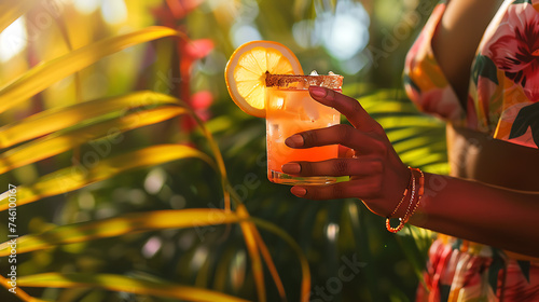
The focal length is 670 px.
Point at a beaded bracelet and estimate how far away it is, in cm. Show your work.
Location: (410, 204)
Edge pixels: (392, 232), (422, 172)
Size in the image = sqrt((422 - 392)**2 + (232 - 172)**2) = 67 px
True size ~ 5.2 cm
Depth = focal length * true size / size in the image = 670 * 5.2 / 67 = 52.0 cm
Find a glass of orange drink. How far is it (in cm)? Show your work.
Location: (281, 104)
Edge pixels: (249, 42), (322, 183)
Size in the image = sqrt((322 - 249)**2 + (183 - 42)**2) = 159 px
True size ~ 14.0 cm
Depth = focal length * true size / size in the image = 670 * 14.0 / 159 = 59.0 cm
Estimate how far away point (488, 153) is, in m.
0.601
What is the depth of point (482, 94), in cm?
59.2
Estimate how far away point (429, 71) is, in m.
0.676
